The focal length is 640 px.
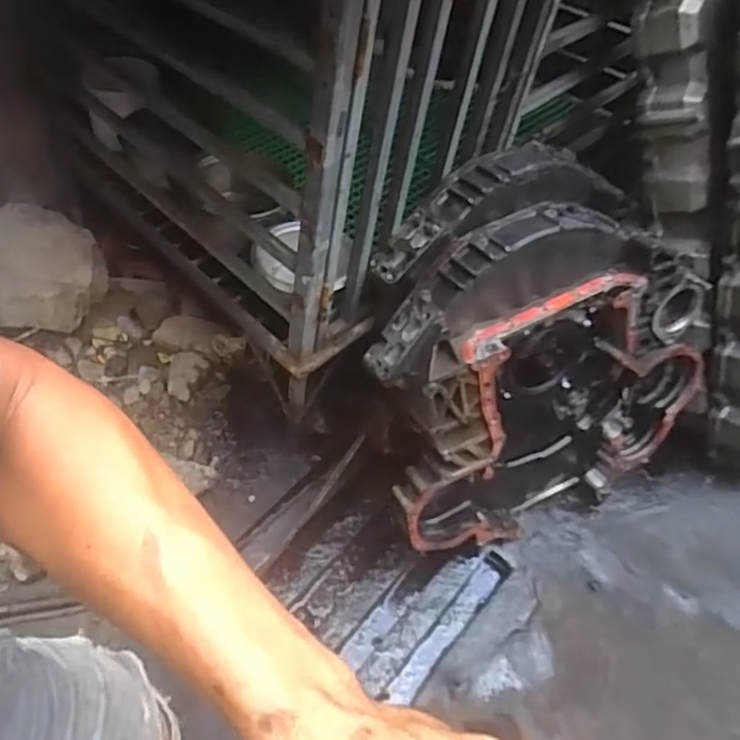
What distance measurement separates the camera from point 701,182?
4.400 feet

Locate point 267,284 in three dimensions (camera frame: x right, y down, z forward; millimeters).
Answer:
(-209, -173, 1230)

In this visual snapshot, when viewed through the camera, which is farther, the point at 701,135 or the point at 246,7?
the point at 701,135

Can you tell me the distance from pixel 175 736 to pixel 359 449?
786mm

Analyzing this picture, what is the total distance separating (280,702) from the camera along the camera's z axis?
0.893 ft

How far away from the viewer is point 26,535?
301 mm

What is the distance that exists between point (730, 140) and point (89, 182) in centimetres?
139.2

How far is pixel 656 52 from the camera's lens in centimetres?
122.4

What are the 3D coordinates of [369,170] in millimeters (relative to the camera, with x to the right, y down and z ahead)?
(-6, -329, 1020)

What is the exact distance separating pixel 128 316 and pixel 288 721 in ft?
4.86

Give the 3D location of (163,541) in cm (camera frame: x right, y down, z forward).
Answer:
(-9.6, 7.6, 29.2)

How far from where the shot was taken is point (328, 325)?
127.8cm

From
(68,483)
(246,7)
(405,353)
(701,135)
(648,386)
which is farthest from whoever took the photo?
(648,386)

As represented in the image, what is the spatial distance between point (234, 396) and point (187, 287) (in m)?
0.29

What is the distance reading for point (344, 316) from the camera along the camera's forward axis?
128.8 cm

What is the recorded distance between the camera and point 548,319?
1.18 metres

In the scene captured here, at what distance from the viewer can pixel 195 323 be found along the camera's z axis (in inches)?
62.35

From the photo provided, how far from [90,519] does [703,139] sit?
1.37 m

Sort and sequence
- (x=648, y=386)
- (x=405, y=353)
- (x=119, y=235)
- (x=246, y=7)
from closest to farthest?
(x=246, y=7) → (x=405, y=353) → (x=648, y=386) → (x=119, y=235)

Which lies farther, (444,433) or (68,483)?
(444,433)

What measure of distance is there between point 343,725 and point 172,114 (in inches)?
43.01

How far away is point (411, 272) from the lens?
116.2 centimetres

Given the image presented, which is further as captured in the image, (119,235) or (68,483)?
(119,235)
